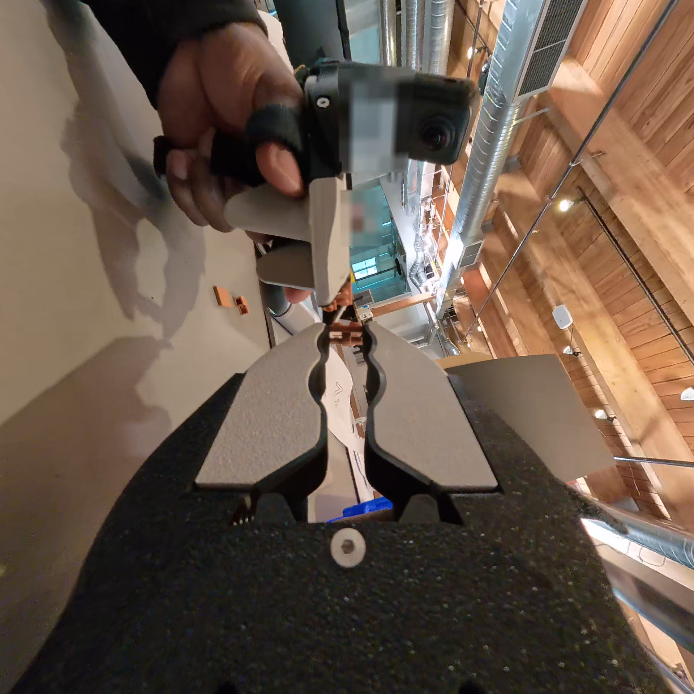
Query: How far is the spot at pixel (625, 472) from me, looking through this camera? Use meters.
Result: 3.569
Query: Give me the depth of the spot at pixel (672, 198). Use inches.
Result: 86.1
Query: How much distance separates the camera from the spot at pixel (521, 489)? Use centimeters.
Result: 6.3
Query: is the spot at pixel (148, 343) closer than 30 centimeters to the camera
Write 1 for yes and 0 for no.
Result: 1
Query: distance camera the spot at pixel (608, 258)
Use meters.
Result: 2.998
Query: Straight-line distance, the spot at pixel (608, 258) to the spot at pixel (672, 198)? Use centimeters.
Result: 87.5
